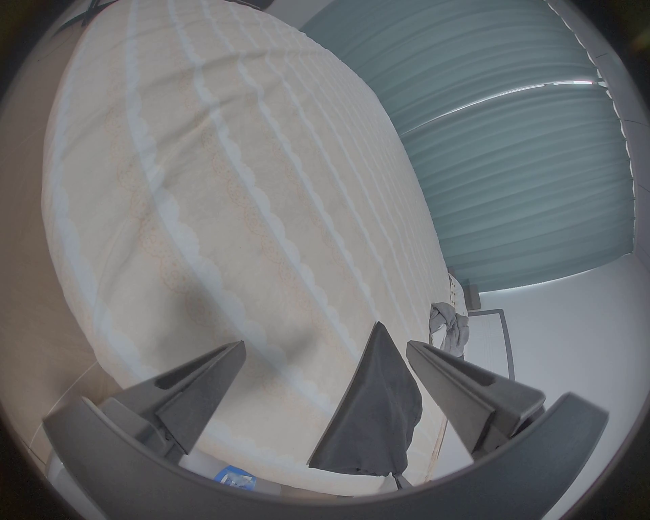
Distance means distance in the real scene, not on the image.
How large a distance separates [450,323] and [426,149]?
1.340 metres

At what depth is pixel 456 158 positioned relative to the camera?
1.057 meters

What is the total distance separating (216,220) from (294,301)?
9.7cm

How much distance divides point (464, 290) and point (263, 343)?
6.697 ft

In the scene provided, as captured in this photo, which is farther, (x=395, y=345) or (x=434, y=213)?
(x=434, y=213)

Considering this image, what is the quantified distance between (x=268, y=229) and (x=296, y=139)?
0.143 metres

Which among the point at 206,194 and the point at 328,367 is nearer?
the point at 206,194

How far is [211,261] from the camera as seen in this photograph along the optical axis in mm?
112

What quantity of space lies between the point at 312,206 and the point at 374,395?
0.883 ft

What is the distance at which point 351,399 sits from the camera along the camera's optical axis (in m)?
0.176

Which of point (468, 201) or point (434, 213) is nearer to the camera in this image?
point (468, 201)

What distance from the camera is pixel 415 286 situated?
45.4 cm

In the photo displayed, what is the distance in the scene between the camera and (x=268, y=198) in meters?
0.161

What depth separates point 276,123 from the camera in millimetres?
184

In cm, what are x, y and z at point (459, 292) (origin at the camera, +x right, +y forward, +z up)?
(104.2, 113.5, -24.9)

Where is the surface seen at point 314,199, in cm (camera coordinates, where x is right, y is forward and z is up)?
(-1.2, 21.0, 7.4)

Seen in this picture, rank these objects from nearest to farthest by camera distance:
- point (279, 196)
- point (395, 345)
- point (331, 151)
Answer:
1. point (279, 196)
2. point (331, 151)
3. point (395, 345)

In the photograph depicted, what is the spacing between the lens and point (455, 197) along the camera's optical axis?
3.988 feet

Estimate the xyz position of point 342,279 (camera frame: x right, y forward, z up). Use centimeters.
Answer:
(2.3, 22.0, -2.4)

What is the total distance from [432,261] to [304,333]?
2.652 ft

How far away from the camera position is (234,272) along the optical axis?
0.407 ft

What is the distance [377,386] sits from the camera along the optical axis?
8.41 inches

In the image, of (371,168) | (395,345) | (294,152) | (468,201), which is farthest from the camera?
(468,201)
